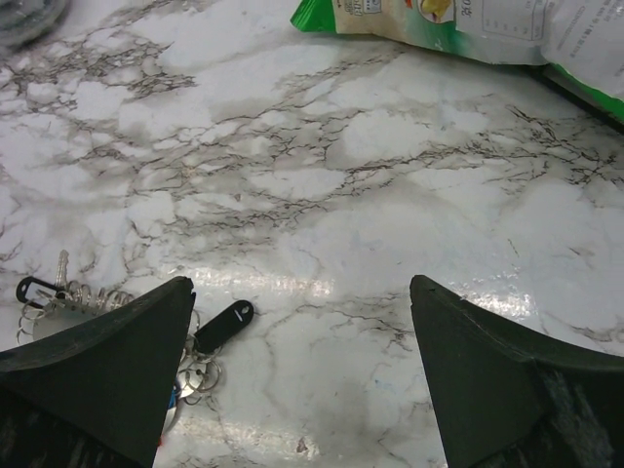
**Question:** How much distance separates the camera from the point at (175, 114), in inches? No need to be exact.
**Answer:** 13 in.

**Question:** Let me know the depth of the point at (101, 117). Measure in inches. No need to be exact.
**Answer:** 14 in.

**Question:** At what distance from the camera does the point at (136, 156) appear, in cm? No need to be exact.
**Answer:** 33 cm.

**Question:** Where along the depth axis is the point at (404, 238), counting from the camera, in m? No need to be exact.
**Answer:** 0.27 m.

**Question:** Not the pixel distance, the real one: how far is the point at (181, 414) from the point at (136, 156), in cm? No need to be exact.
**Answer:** 21 cm.

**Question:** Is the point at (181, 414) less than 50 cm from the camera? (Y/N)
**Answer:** Y.

